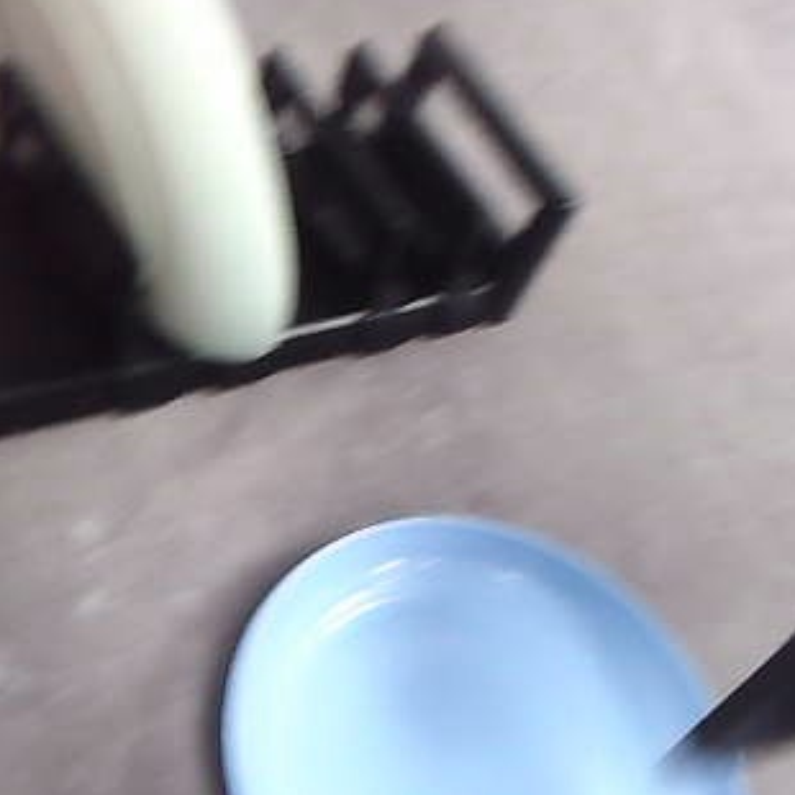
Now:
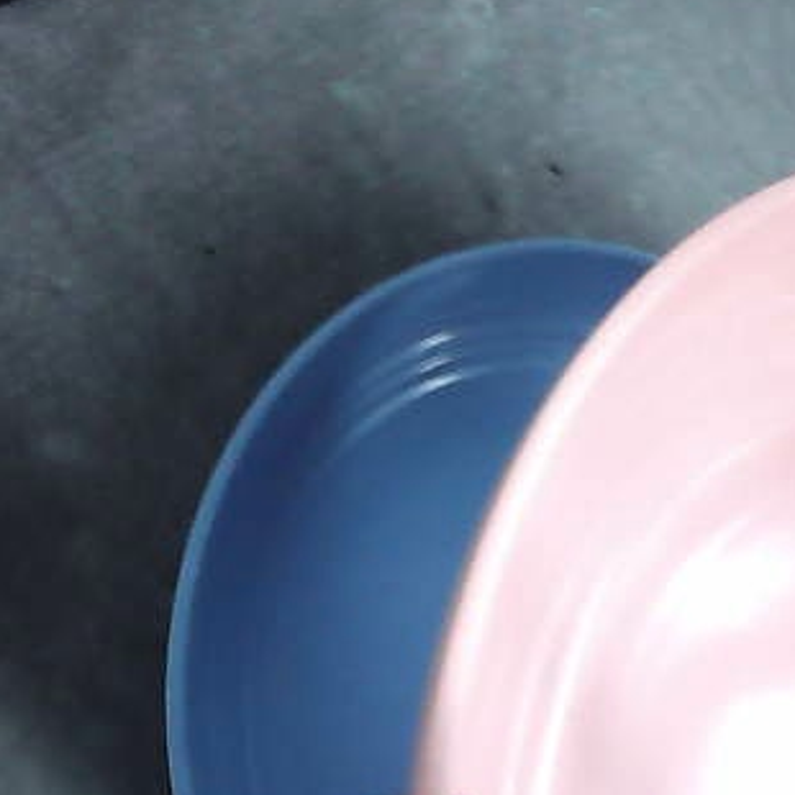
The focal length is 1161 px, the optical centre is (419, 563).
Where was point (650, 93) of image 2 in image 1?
[541, 466]
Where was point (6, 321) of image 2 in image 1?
[167, 535]
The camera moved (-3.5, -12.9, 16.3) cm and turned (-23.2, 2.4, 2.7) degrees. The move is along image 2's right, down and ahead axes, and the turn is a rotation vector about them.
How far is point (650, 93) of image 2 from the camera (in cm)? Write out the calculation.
Same point in image 1: (541, 466)
Lens distortion: small
Corrected for the turn = (541, 466) rotated by (23.2, -2.4, -2.7) degrees = (486, -58)
Shift in x = 486 − 650 = -164 px
Pixels from centre = 486 − 419 = 67 px
Depth = (focal length × move right − pixels from centre × move ahead) ÷ shift = (1161 × (-3.5) − 67 × 16.3) ÷ (-164) = (-4063.5 − 1092.1) ÷ (-164) = -5155.6 ÷ (-164) = 31.4 cm
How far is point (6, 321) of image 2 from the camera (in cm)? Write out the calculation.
Same point in image 1: (167, 535)
Lens distortion: small
Corrected for the turn = (167, 535) rotated by (23.2, -2.4, -2.7) degrees = (74, 44)
Shift in y = 44 − 321 = -277 px
Pixels from centre = 44 − 563 = -519 px
Depth = (focal length × move down − pixels from centre × move ahead) ÷ shift = (1161 × (-12.9) − (-519) × 16.3) ÷ (-277) = (-14976.9 − (-8459.7)) ÷ (-277) = -6517.2 ÷ (-277) = 23.5 cm
